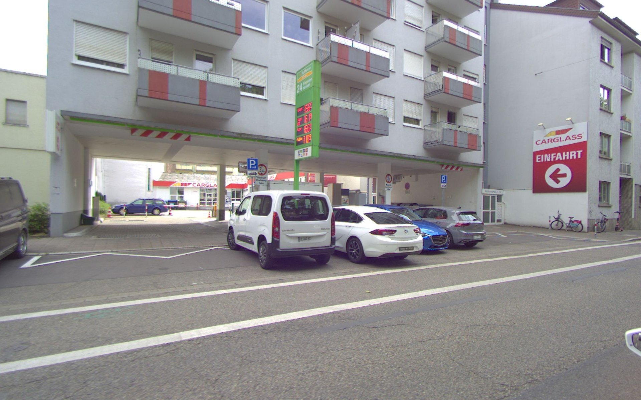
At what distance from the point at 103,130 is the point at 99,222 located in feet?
18.0

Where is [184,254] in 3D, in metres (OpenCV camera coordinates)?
(-3.69, 1.33, 8.78)

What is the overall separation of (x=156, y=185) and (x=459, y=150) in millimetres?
44697

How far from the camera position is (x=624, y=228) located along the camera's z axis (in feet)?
65.5

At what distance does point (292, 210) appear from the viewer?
25.3 feet

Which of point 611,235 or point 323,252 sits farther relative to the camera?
point 611,235

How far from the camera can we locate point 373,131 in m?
16.4

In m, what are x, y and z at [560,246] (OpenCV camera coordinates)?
(8.79, 1.56, 12.16)

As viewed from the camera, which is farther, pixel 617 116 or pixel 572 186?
pixel 617 116

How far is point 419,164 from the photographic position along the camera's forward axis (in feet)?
71.8

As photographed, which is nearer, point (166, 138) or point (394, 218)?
point (394, 218)

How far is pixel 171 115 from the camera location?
1259cm

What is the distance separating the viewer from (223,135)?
13.6 meters

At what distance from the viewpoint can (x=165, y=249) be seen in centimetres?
938

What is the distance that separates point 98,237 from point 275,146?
8.10 meters

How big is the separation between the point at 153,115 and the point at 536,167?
74.3ft

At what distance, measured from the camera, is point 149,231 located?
12051 millimetres

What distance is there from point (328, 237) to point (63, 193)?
32.4 feet

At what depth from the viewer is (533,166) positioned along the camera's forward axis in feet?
72.0

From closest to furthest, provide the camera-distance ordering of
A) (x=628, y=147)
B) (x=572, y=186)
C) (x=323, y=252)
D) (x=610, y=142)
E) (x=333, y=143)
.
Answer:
(x=323, y=252) → (x=333, y=143) → (x=572, y=186) → (x=610, y=142) → (x=628, y=147)

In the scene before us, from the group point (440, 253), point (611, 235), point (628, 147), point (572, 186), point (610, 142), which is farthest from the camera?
point (628, 147)

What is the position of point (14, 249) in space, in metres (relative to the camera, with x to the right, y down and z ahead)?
(-7.46, 1.09, 7.96)

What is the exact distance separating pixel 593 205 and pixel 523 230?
597 cm
